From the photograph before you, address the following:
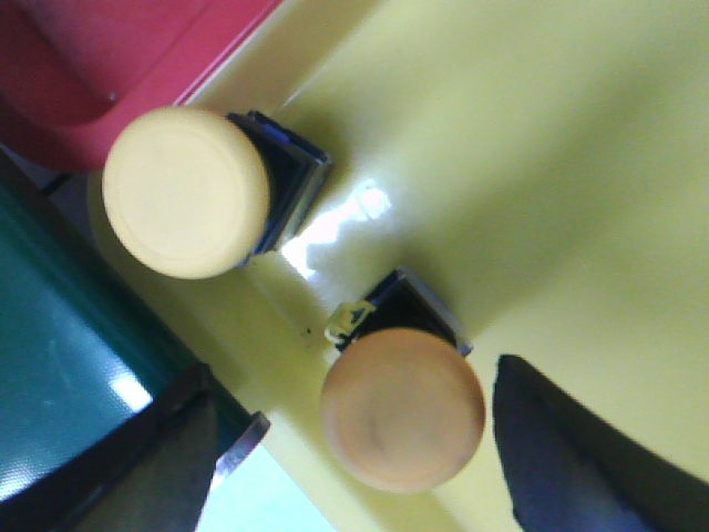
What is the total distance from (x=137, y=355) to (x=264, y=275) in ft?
0.219

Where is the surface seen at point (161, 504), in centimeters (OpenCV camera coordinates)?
(-2.9, 3.9, 8.5)

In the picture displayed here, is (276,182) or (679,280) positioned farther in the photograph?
(679,280)

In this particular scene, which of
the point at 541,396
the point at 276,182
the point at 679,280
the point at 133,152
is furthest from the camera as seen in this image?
the point at 679,280

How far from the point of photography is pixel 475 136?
0.184m

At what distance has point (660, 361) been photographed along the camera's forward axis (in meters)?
0.187

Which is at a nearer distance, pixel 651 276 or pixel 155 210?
pixel 155 210

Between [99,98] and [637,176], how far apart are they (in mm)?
187

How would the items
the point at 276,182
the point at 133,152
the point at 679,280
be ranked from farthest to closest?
the point at 679,280
the point at 276,182
the point at 133,152

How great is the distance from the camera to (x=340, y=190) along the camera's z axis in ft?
0.634

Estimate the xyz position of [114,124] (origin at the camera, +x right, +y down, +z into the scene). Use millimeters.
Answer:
(-73, -40, 170)

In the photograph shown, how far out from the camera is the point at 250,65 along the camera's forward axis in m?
0.167

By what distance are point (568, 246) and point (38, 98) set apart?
182 millimetres

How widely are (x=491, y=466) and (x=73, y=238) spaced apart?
0.522ft

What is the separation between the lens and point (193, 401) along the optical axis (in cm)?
9.7

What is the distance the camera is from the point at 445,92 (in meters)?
0.183

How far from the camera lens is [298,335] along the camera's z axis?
0.203m

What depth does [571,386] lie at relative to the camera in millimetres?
192

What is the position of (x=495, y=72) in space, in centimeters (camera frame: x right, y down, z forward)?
(4.7, -5.9, 18.0)

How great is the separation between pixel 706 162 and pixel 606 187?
30 millimetres

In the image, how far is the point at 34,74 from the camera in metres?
0.184

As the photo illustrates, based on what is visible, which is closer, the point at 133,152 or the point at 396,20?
the point at 133,152

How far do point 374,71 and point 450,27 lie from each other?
2.8 centimetres
